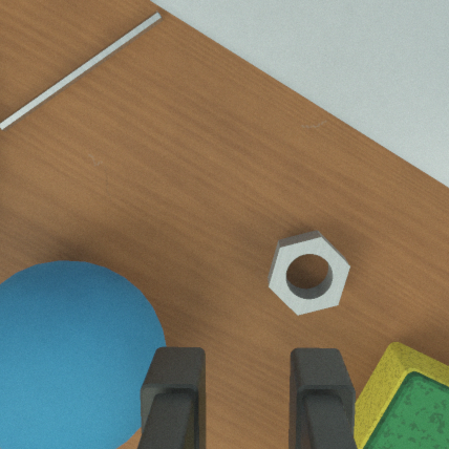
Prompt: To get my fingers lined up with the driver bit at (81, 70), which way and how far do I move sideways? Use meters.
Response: For the driver bit at (81, 70): 0.058m to the left.

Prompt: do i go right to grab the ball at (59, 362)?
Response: no

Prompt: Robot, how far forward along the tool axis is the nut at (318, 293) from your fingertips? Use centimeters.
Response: About 10.9cm, forward only.

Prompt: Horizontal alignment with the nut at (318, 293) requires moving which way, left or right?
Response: It's right for the nut at (318, 293).

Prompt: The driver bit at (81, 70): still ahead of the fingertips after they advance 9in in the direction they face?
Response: no

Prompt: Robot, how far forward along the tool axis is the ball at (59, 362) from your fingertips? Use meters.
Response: Something like 0.055m.

